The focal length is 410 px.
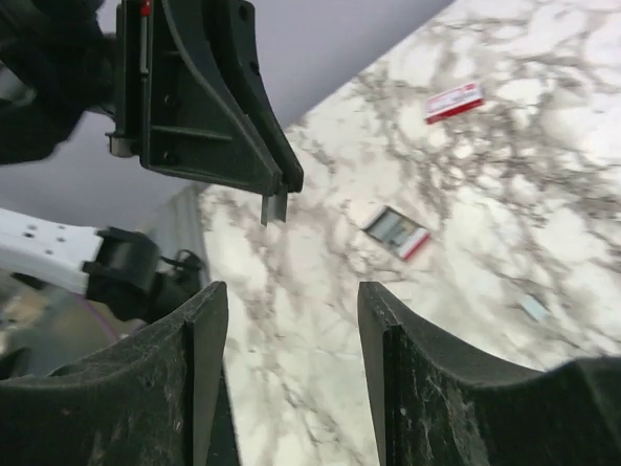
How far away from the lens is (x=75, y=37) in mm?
243

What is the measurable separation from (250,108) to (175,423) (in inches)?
7.02

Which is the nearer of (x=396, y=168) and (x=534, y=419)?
(x=534, y=419)

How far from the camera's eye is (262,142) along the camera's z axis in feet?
0.673

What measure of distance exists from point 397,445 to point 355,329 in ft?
1.048

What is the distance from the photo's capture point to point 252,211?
2.021 feet

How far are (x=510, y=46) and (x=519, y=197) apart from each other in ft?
0.812

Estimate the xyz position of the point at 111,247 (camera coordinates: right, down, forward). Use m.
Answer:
(-0.224, 0.017, 0.462)

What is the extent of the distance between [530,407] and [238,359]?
1.480 ft

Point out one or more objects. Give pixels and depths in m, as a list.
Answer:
- stapler [399, 233]: 0.436 m

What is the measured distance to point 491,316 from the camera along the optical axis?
1.117ft

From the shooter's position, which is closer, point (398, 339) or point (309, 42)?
point (398, 339)

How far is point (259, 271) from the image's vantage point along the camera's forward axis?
530mm

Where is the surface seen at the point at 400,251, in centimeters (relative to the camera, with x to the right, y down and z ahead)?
(9.1, 1.9, 41.9)

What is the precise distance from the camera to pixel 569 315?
310 mm

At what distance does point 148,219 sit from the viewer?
0.784 m

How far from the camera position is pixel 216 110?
21.1cm

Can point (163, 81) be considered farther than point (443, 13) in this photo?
No
